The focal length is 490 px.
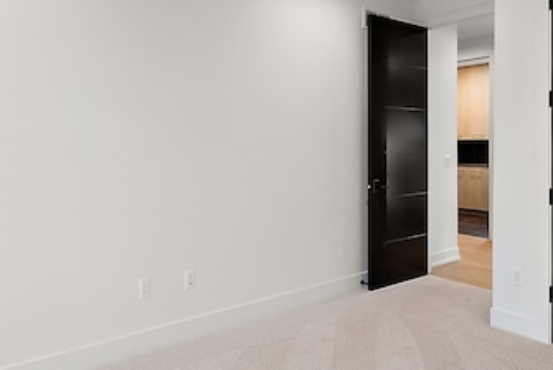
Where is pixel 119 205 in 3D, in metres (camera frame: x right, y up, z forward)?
(-0.92, -0.11, 3.05)

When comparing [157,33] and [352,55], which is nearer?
[157,33]

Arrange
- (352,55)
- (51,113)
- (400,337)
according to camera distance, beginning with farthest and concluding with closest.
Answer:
(352,55), (400,337), (51,113)

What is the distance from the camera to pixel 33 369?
2.84m

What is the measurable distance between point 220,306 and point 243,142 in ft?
3.74

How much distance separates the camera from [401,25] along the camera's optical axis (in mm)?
4360

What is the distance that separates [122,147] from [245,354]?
4.74 feet

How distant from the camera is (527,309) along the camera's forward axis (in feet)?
10.7

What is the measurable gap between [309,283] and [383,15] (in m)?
2.46

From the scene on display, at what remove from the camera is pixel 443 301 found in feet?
13.1

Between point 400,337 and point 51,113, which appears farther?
point 400,337

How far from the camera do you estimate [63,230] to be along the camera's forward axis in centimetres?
287

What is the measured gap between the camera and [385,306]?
3916 mm

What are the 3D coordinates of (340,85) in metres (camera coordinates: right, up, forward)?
(0.55, 0.86, 4.11)

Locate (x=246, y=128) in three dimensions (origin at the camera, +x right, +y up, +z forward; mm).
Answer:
(-205, 421, 3576)

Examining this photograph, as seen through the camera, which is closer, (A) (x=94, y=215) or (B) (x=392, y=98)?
(A) (x=94, y=215)

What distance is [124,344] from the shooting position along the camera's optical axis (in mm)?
3131

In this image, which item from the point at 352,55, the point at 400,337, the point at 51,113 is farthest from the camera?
the point at 352,55

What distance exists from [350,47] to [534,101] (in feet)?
5.28

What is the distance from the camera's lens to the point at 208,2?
330cm

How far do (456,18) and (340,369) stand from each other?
3245 mm

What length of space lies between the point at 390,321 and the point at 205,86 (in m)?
2.10

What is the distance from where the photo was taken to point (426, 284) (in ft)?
14.7
